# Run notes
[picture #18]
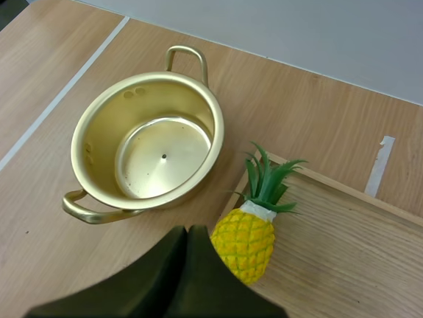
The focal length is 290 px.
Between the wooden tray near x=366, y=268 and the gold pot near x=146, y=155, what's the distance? 28 centimetres
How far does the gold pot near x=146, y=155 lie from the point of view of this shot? 37 centimetres
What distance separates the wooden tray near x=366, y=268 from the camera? 27 centimetres
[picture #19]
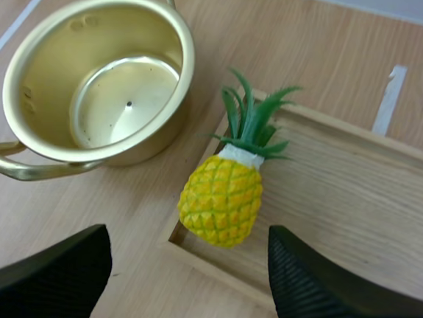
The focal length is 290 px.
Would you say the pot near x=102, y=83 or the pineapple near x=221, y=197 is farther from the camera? the pot
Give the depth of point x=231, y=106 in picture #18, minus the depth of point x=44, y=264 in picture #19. 31 centimetres
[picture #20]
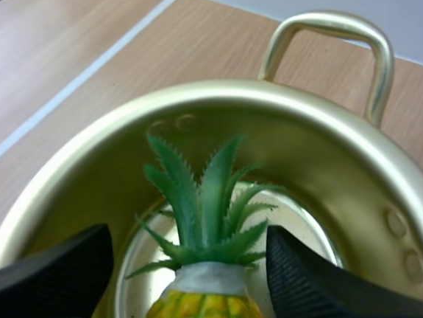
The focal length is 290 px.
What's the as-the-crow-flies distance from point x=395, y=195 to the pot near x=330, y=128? 3 centimetres
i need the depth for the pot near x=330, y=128 11 centimetres
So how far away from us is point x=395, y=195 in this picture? 9 centimetres
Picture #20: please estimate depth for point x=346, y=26 11 centimetres
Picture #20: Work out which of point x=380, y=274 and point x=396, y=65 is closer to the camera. point x=380, y=274
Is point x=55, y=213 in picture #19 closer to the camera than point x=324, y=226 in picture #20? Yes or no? no
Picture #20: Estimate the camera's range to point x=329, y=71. 21 centimetres
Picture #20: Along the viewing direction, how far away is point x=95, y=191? 14 centimetres
